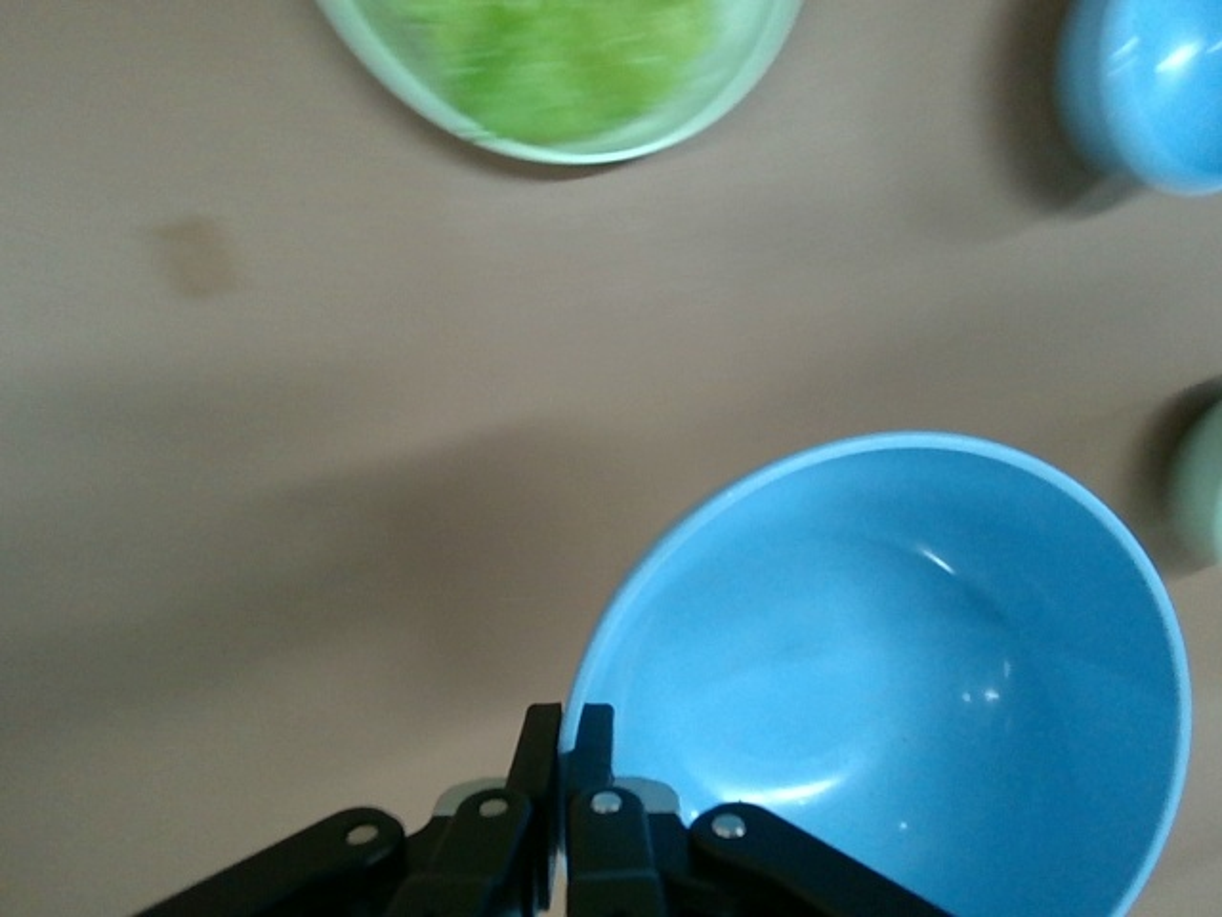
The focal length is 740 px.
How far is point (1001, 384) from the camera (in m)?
0.411
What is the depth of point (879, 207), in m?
0.364
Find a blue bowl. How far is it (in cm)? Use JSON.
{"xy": [905, 644], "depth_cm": 17.5}
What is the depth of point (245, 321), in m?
0.301
